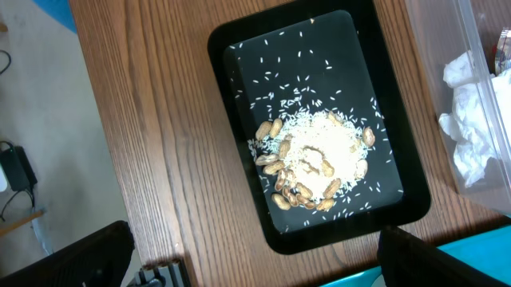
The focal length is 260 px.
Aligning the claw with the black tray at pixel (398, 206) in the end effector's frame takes 174 millimeters to the right and 136 millimeters down.
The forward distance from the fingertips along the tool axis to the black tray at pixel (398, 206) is 179 millimeters.
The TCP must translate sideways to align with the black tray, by 174 millimeters to the right.
